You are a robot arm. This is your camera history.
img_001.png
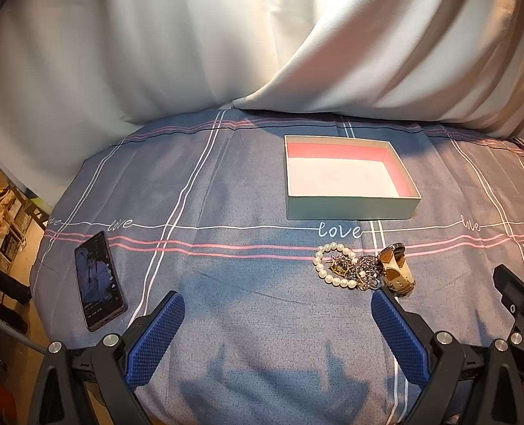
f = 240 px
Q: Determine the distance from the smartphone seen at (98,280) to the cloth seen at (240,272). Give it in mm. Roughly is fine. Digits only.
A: 217
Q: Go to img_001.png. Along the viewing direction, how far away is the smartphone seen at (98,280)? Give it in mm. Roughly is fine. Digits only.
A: 272
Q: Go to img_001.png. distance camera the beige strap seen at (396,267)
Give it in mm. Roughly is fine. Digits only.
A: 224
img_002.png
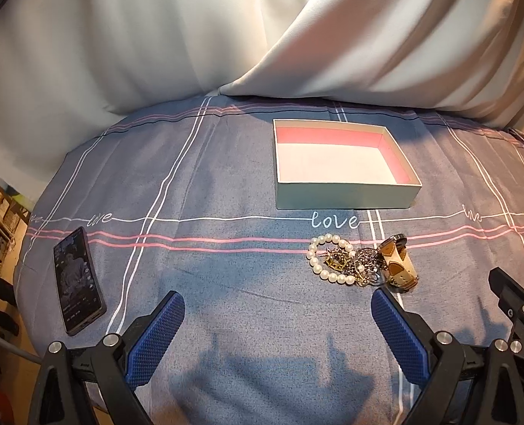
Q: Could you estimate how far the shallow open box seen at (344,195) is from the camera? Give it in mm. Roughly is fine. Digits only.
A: 281
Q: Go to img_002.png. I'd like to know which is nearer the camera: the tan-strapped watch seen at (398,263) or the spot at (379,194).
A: tan-strapped watch seen at (398,263)
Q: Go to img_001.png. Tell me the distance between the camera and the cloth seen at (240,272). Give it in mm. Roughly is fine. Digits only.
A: 281
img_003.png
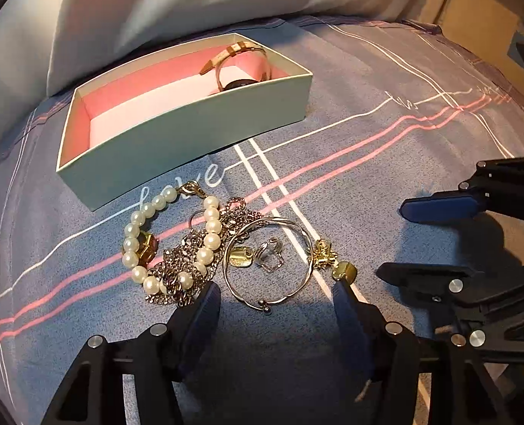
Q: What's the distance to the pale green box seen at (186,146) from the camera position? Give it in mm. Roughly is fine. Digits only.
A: 158
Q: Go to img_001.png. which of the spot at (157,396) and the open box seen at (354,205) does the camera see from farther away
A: open box seen at (354,205)
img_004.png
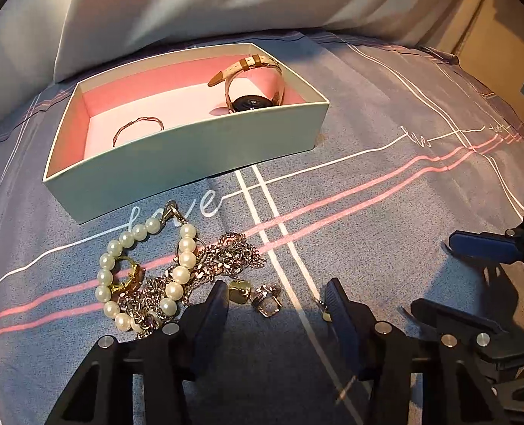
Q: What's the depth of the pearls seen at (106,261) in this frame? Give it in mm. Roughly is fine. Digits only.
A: 109
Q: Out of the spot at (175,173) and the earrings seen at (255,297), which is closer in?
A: earrings seen at (255,297)
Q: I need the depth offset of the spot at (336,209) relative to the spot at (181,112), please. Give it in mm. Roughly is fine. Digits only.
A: -51
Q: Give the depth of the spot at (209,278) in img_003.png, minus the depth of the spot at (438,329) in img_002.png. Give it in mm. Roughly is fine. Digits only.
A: -51
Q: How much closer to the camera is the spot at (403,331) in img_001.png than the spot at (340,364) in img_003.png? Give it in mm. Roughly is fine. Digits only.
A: 26
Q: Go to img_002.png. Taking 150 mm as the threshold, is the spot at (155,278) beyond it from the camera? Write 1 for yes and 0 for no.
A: 1
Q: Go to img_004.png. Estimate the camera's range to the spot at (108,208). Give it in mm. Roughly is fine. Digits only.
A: 136
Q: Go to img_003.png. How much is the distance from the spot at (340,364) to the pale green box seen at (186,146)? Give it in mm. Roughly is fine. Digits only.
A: 168
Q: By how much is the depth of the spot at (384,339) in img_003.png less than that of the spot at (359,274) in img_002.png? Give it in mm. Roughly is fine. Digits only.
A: 169
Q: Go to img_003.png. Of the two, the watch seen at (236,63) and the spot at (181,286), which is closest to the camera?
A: spot at (181,286)
